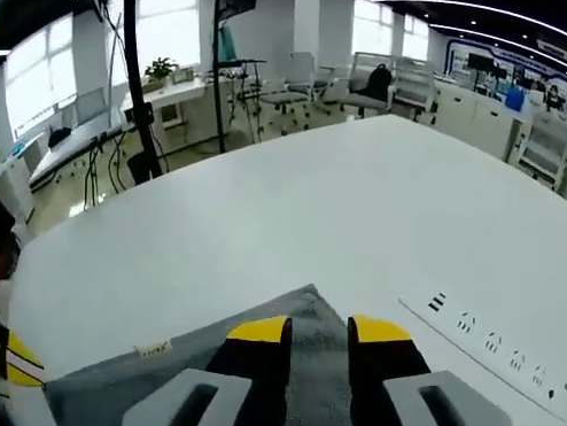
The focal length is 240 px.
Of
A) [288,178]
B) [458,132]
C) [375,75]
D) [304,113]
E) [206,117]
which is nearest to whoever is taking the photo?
[288,178]

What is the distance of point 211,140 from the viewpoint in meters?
2.850

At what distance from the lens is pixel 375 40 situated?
4245mm

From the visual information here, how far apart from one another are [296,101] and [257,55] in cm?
213.9

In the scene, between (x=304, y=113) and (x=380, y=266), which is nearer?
(x=380, y=266)

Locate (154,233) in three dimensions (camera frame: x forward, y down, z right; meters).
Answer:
(0.324, 0.031, -0.195)

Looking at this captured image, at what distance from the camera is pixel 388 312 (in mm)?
211

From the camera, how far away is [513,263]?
8.73 inches

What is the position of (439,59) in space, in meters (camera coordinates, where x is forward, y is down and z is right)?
(4.673, -4.361, 4.220)

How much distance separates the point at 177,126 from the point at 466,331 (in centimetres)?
364.1

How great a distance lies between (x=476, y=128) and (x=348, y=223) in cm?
241.9

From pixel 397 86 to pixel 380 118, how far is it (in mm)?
2045

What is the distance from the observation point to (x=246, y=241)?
0.305 m

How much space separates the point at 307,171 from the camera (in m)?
0.443

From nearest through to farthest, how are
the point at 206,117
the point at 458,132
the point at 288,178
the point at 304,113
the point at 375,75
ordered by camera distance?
the point at 288,178, the point at 458,132, the point at 375,75, the point at 206,117, the point at 304,113

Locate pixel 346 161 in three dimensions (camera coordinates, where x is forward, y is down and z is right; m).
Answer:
(0.469, -0.105, 0.126)

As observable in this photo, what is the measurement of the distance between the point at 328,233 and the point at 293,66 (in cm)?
338.0

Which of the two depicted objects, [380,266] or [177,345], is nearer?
[177,345]

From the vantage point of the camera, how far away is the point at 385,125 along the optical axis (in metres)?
0.661

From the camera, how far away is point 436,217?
317mm

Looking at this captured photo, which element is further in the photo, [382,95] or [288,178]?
[382,95]

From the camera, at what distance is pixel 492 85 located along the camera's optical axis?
130.53 inches

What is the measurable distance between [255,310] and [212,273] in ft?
0.234
